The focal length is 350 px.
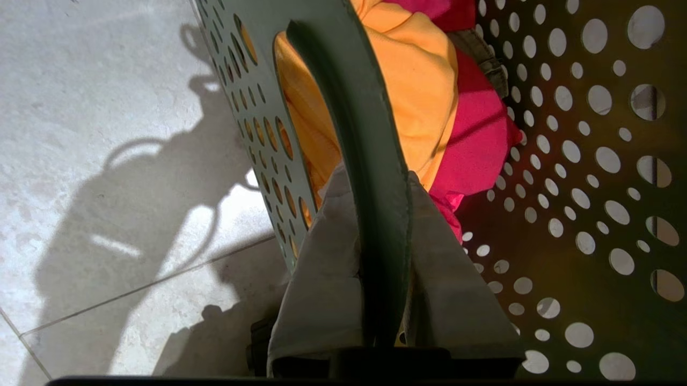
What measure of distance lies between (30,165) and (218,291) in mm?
266

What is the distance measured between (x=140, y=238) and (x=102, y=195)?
6.8 cm

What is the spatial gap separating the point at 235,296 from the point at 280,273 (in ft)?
0.23

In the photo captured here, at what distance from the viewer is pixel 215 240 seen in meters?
0.48

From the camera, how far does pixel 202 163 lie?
457 mm

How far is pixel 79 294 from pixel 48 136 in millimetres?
196

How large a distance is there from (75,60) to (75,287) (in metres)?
0.27

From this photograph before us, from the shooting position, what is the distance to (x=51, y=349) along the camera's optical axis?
42.9 cm

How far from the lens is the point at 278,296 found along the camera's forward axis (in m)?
0.53

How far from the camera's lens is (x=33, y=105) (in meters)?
0.38

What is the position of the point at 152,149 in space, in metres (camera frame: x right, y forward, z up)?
(-0.238, 0.433, 0.056)

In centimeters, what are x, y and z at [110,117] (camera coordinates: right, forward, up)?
(-27.6, 41.0, 9.2)

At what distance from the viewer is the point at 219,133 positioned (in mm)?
458

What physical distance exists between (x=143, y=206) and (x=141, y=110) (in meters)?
0.12

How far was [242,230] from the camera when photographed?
0.49 m

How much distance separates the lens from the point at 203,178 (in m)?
0.46

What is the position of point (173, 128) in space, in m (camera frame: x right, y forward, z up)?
(-0.214, 0.437, 0.083)

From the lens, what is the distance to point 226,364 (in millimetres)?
511
